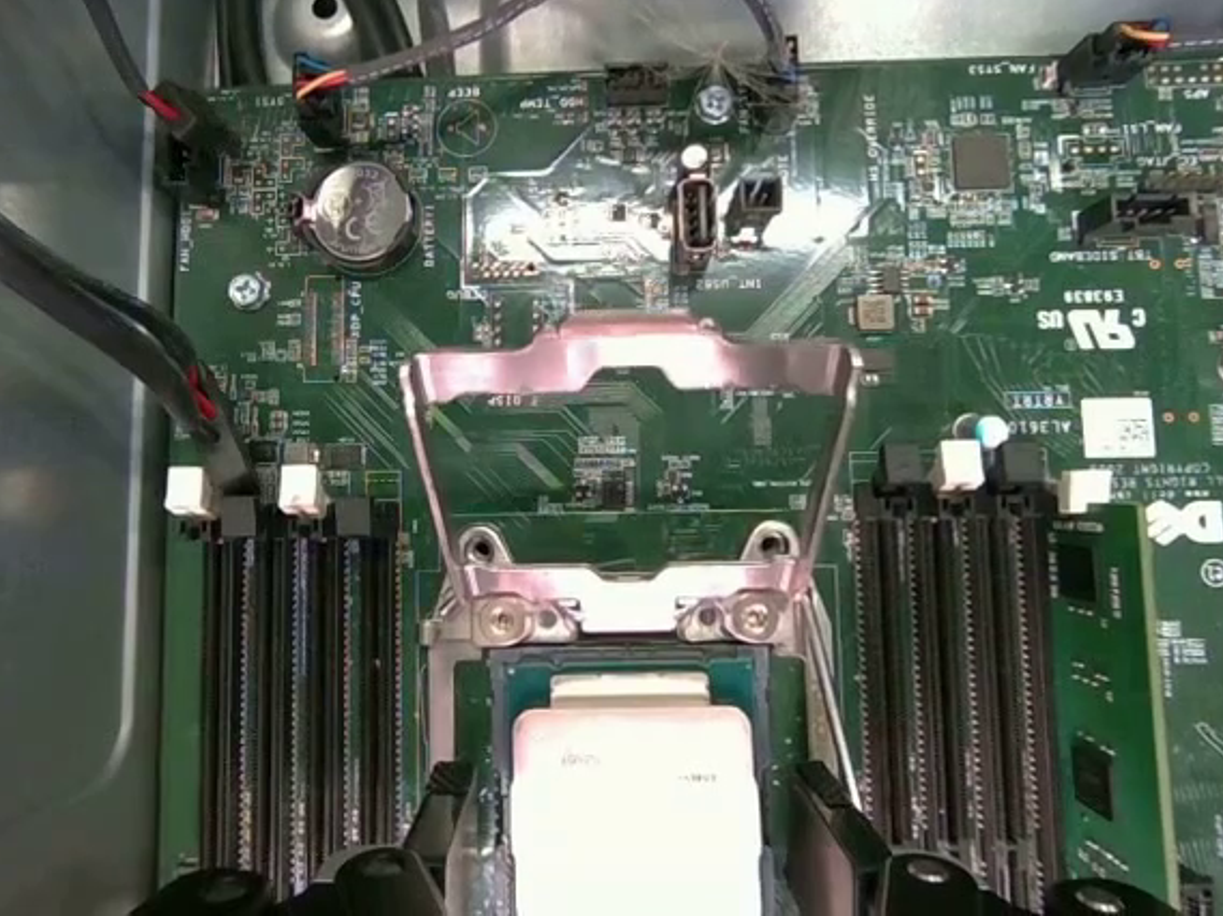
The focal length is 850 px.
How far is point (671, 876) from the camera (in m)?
0.149
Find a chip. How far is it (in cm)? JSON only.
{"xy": [981, 153], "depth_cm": 16.7}
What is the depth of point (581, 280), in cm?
16.9
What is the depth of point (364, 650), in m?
0.160
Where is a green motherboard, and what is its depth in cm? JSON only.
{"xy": [895, 216], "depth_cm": 16.7}
